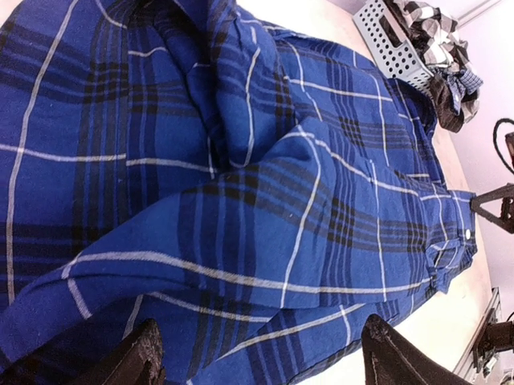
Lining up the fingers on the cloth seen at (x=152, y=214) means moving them 4.5 centimeters to the left and 2.9 centimeters up.
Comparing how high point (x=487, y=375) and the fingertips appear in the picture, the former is lower.
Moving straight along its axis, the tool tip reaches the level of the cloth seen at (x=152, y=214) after 3.6 centimeters.
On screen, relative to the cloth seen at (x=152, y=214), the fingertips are lower.
